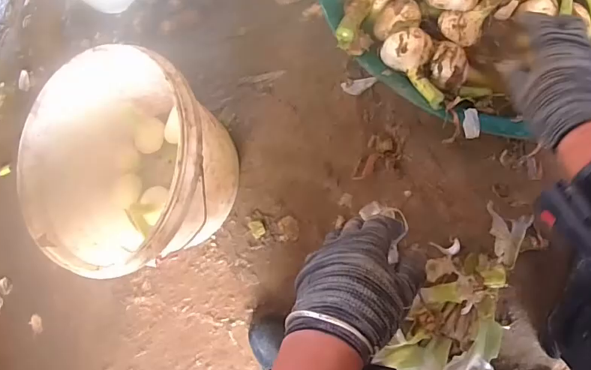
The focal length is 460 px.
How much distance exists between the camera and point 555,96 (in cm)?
32.1

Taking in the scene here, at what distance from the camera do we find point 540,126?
12.92 inches

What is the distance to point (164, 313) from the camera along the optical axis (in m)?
0.740

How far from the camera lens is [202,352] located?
723 millimetres

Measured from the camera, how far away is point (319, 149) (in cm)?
70.1

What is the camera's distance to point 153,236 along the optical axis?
0.482 m

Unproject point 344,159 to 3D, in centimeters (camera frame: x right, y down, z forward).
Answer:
(7.3, -3.7, 69.1)

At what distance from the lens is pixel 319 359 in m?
0.285

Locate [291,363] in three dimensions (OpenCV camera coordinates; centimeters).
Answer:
(-0.7, 11.7, 29.5)

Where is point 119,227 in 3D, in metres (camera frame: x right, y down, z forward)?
(-0.270, 0.053, 0.656)

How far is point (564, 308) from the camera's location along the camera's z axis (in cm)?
51.0

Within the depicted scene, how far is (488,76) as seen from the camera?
1.594 ft
